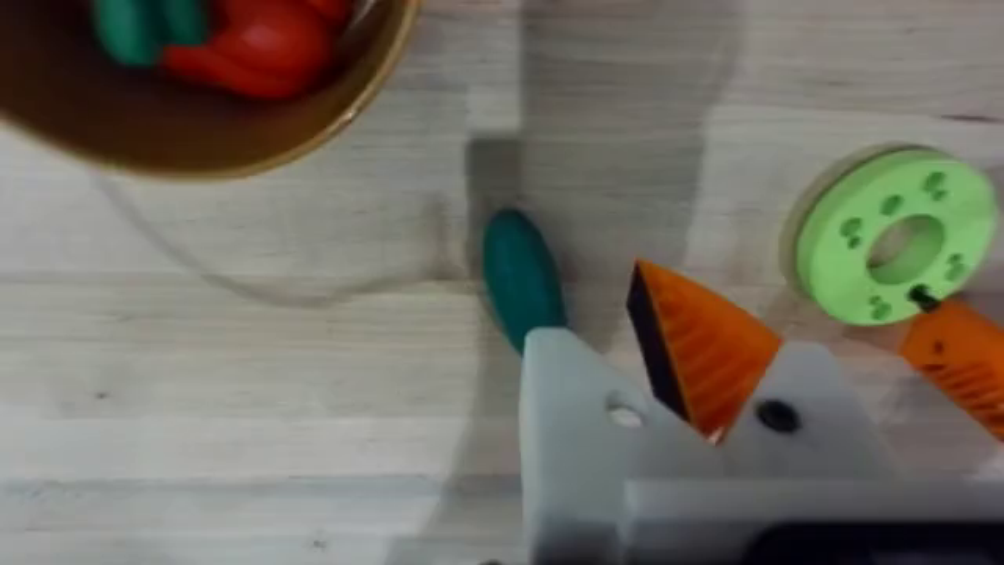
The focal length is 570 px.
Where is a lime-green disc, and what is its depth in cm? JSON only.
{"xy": [901, 222], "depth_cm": 28.2}
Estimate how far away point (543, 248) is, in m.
0.262
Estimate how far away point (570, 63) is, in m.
0.250
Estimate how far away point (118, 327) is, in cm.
27.9
